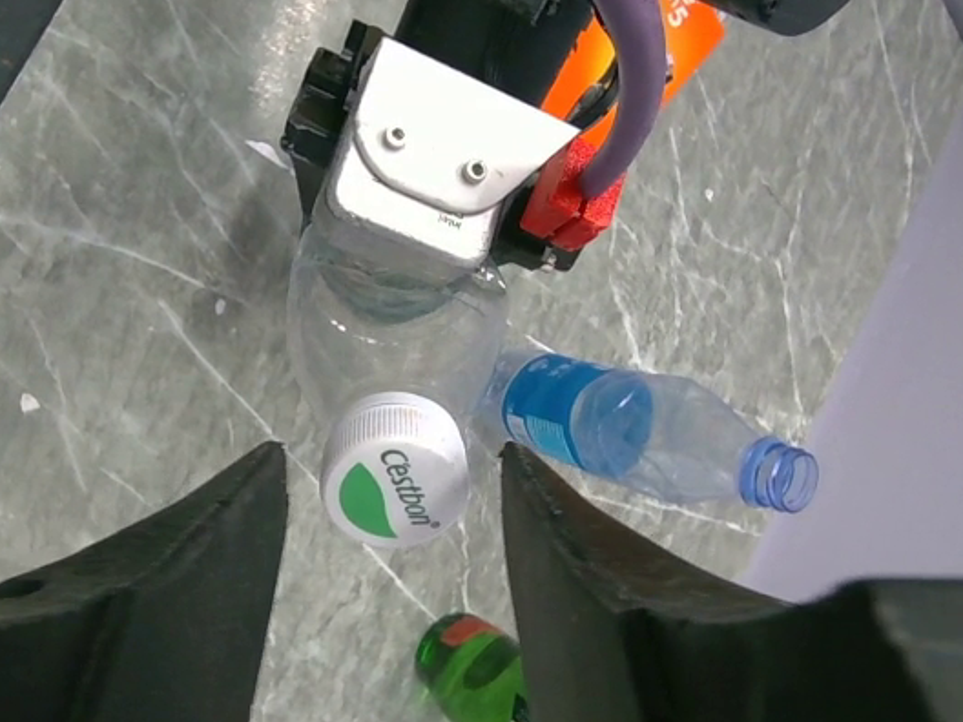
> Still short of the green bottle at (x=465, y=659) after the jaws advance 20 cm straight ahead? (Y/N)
N
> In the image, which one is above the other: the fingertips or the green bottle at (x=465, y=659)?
the fingertips
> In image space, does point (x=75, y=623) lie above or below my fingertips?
below
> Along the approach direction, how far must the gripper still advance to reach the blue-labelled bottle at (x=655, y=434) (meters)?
approx. 0.123 m
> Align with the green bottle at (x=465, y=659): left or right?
right
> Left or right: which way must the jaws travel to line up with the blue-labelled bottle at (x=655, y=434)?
right
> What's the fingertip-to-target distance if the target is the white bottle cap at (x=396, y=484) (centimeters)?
approx. 0.5 cm
